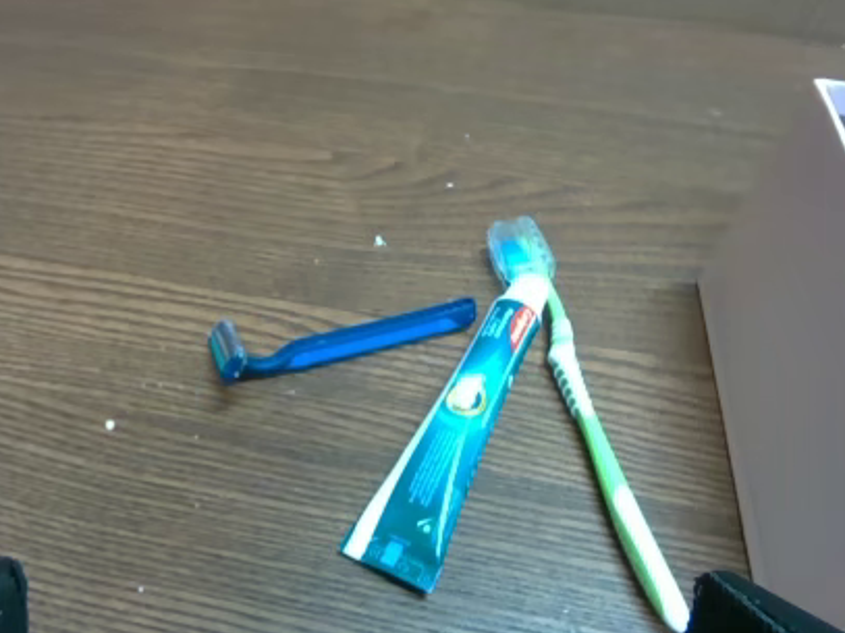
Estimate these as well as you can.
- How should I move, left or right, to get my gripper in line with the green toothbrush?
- right
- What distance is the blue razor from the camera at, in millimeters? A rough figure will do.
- around 281 millimeters
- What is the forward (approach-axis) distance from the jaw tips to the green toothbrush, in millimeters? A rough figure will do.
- around 230 millimeters
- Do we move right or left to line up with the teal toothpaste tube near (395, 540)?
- right
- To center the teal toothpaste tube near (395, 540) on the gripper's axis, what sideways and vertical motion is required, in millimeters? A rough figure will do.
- 11 millimeters right / 81 millimeters down
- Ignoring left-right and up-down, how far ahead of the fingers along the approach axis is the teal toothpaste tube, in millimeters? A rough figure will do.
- around 103 millimeters
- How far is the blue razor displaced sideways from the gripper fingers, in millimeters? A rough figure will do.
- 7 millimeters left
